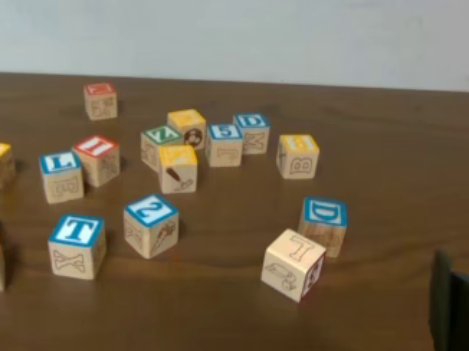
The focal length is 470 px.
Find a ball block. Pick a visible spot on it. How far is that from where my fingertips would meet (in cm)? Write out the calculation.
Where the fingertips would meet: at (191, 322), depth ≈ 9.5 cm
Ball block: at (61, 166), depth ≈ 37.9 cm
Forward = object depth - fingertip depth = 37.9 - 9.5 = 28.4 cm
Right of the fingertips ≈ -10.7 cm
Down from the fingertips ≈ -2.2 cm
Straight-line distance = sqrt(forward^2 + right^2 + down^2) = sqrt(28.4^2 + (-10.7)^2 + (-2.2)^2) = 30.4 cm
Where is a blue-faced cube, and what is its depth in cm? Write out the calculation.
Position in the image: (76, 245)
Opposite edges: (73, 276), (81, 216)
Apparent size = sqrt((81 - 73)^2 + (276 - 216)^2) = 61 px
Physical size ≈ 4.0 cm
Depth = focal length * physical size / apparent size = 470 * 4.0 / 61 = 30.8 cm
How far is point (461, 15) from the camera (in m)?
0.588
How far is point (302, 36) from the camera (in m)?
0.597
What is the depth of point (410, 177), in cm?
44.9
